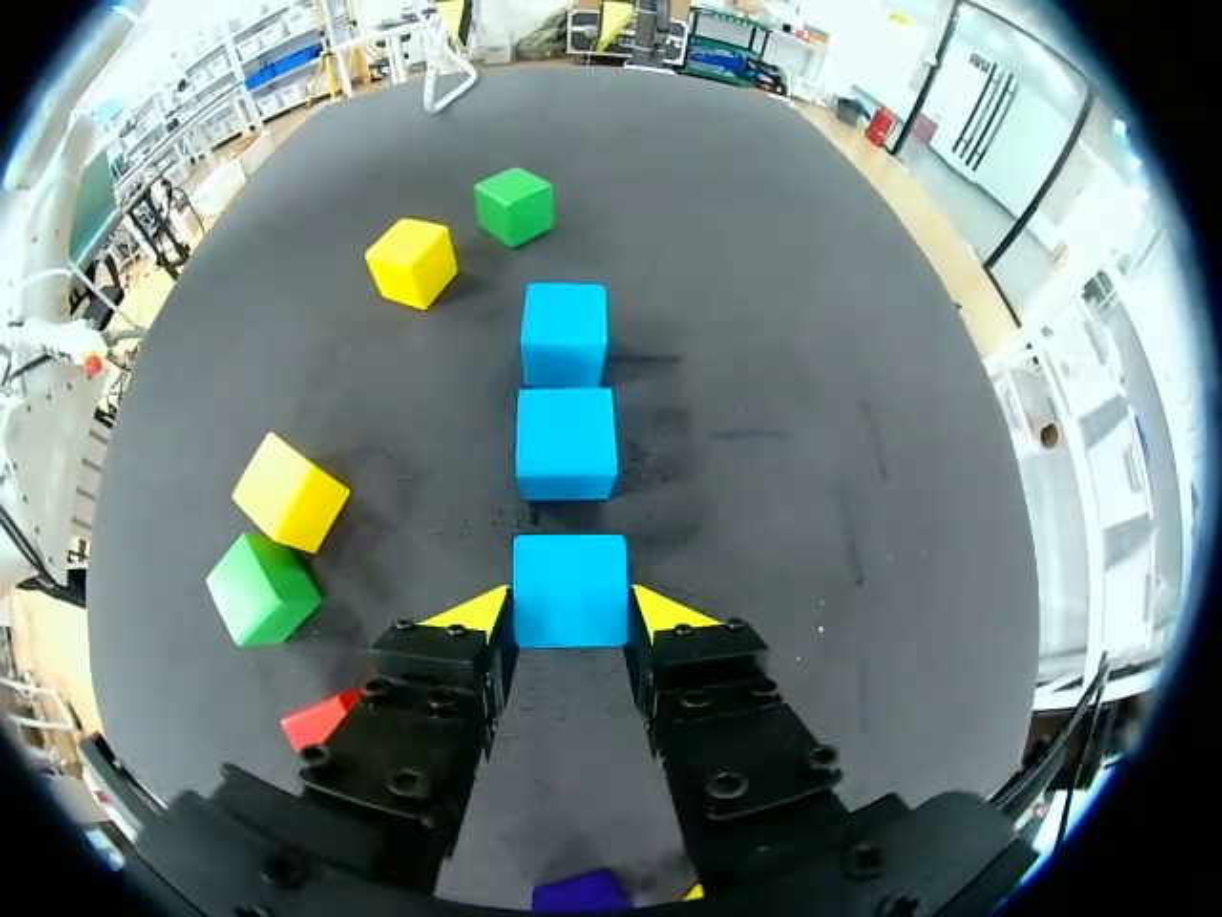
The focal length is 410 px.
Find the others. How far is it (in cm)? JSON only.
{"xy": [564, 335], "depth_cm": 13.5}
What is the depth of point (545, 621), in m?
0.095
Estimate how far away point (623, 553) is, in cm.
10.6
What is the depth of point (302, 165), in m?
0.249
